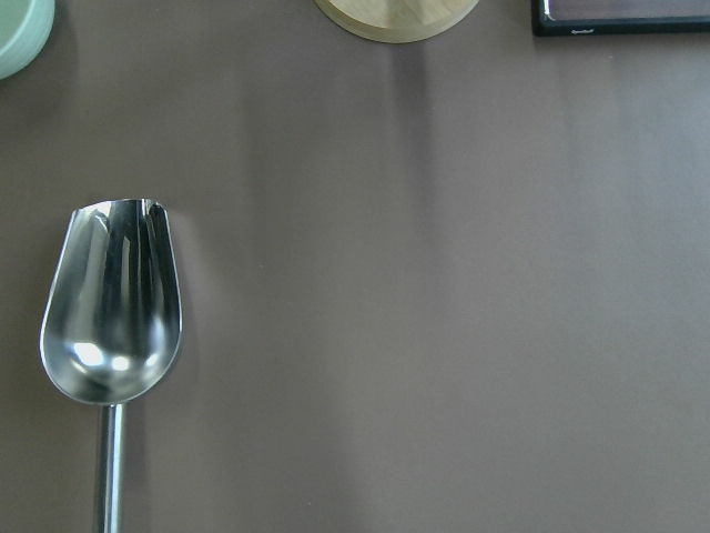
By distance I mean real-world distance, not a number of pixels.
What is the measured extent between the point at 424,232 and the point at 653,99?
195 mm

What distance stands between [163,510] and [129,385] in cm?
10.2

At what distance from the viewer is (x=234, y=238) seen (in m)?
0.385

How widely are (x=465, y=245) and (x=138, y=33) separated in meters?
0.294

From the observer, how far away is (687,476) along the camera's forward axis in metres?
0.372

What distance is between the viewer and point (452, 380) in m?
0.378

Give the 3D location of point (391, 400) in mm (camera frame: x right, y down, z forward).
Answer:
(26, 100, 379)

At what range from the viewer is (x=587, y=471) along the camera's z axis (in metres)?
0.374

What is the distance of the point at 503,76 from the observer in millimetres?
380

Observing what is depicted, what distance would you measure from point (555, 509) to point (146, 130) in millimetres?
413

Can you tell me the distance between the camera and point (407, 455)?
377mm

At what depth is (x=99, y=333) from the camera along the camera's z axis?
36.4 cm

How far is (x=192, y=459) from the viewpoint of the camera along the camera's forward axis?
15.05 inches

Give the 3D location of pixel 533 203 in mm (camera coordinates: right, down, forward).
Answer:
(130, -45, 378)

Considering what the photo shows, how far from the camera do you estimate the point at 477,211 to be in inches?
14.93

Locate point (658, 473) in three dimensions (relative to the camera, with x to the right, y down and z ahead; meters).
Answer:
(0.220, 0.152, 0.373)

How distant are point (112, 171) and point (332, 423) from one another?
0.825 ft

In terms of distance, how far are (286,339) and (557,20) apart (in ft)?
1.004
